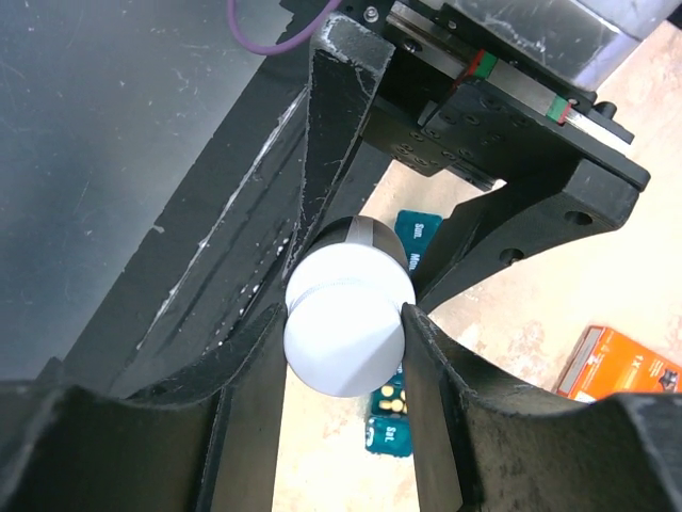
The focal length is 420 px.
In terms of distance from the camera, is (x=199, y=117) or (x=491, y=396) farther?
(x=199, y=117)

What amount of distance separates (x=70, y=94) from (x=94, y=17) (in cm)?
7.7

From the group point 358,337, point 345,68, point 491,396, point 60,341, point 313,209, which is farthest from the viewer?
point 60,341

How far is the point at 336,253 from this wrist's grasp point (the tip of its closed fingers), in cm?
2.2

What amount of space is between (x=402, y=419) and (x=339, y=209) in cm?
18.7

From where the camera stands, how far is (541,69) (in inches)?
4.31

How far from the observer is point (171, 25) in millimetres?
387

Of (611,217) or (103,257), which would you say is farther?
(103,257)

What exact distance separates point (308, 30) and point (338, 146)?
0.272 meters

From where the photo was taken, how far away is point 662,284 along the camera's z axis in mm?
365

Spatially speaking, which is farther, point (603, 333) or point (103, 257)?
point (103, 257)

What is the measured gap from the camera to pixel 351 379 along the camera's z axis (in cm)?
13.6

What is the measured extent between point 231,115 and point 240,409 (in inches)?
13.80

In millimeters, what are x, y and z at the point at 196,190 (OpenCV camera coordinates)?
(-137, -65, 375)

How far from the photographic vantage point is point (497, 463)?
0.057 meters

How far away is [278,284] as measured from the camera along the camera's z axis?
1.222ft

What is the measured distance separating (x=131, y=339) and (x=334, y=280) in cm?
29.8

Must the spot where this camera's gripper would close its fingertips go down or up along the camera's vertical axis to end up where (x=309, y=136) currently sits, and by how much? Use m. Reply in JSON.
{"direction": "up", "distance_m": 0.061}

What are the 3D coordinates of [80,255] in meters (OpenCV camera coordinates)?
(-0.242, -0.006, 0.373)

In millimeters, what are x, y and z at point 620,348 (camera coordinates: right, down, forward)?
(221, 70, 337)

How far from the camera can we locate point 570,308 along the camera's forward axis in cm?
36.5

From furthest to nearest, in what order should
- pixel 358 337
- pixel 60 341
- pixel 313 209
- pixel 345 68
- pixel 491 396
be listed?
pixel 60 341 → pixel 313 209 → pixel 358 337 → pixel 345 68 → pixel 491 396

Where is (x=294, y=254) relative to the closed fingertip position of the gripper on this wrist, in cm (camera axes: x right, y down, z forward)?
(-2.2, -2.1, 3.1)

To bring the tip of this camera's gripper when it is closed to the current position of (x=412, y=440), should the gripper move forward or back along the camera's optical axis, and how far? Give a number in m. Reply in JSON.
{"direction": "back", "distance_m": 0.028}

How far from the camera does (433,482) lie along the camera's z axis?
0.304 ft

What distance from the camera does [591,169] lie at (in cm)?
11.4

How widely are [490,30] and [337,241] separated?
10.1 centimetres
